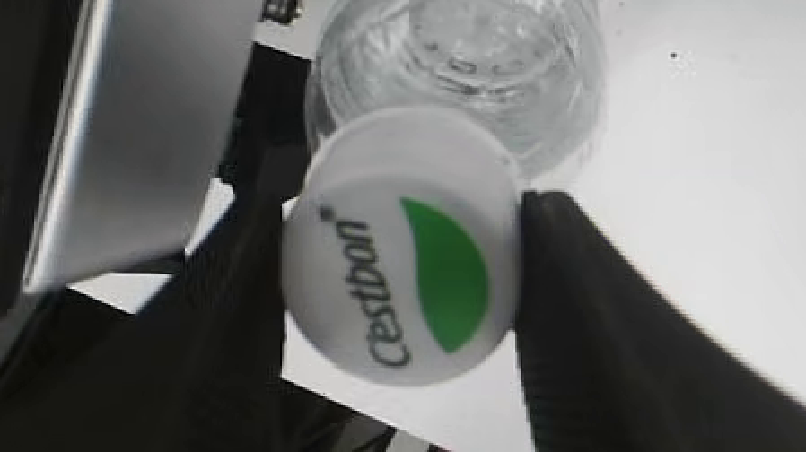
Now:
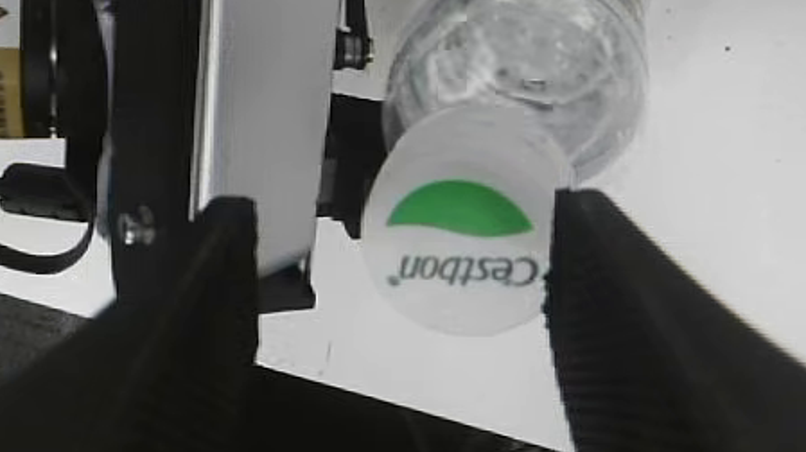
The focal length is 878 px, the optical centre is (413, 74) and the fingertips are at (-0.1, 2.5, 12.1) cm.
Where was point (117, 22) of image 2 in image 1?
out of view
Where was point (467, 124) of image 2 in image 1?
[416, 135]
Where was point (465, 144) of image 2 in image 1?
[412, 158]
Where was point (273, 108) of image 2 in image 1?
[175, 71]
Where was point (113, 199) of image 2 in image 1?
out of view
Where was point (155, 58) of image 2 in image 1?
out of view
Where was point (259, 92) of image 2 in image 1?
[160, 48]
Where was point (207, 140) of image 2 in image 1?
[81, 100]
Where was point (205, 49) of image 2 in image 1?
out of view
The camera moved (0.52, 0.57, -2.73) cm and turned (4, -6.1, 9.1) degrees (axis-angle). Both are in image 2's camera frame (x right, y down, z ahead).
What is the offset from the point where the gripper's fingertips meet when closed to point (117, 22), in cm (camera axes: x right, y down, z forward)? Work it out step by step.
In image 1: out of view, so can't triangulate
Depth ≈ 14.8 cm
Right of the camera = (x − centre x) × depth ÷ focal length = (117 − 413) × 14.8 ÷ 878 = -5.0 cm
Down from the camera = (y − centre y) × depth ÷ focal length = (22 − 74) × 14.8 ÷ 878 = -0.9 cm
Offset = (right, down, depth) − fingertips = (-5.0, -0.9, 14.8) − (-0.1, 2.5, 12.1) = (-4.9, -3.4, 2.7) cm
Is that point where the fingertips would close? no
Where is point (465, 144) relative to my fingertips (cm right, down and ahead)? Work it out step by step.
In image 1: (412, 158)
Lens distortion: small
Without the rotation = (412, 158) rotated by (-4, 6.1, -9.1) degrees = (524, 213)
Parallax in y = 213 − 144 = 69 px
Pixels from centre = 213 − 74 = 139 px
Depth = (focal length × move down − pixels from centre × move ahead) ÷ parallax = (878 × 0.57 − 139 × (-2.73)) ÷ 69 = (500.46 − (-379.47)) ÷ 69 = 879.93 ÷ 69 = 12.8 cm
Right of the camera = (x − centre x) × depth ÷ focal length = (465 − 413) × 12.8 ÷ 878 = 0.8 cm
Down from the camera = (y − centre y) × depth ÷ focal length = (144 − 74) × 12.8 ÷ 878 = 1.0 cm
Offset = (right, down, depth) − fingertips = (0.8, 1.0, 12.8) − (-0.1, 2.5, 12.1) = (0.9, -1.5, 0.7) cm
Is that point where the fingertips would close? maybe
